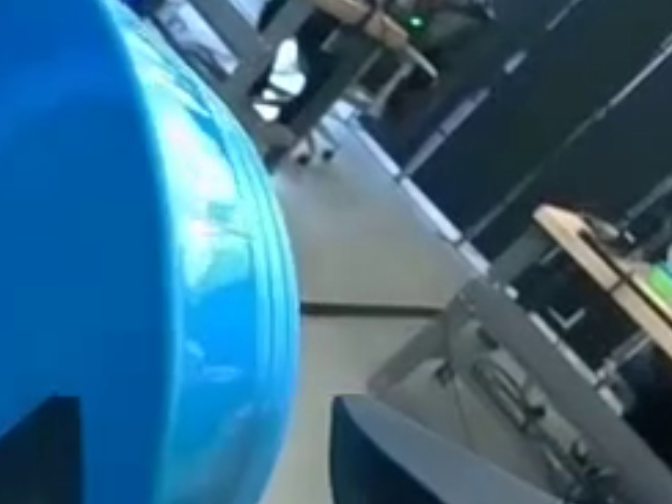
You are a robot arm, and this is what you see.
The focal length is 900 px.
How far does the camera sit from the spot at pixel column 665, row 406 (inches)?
Around 121.0 in
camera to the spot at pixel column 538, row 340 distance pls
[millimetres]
Around 2948 mm
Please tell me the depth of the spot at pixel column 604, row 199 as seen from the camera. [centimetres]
Around 457.3 cm
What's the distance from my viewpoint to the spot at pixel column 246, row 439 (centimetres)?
Around 10.7 cm
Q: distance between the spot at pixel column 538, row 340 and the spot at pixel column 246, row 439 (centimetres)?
Around 291.8 cm
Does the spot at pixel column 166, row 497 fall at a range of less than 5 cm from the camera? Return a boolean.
False
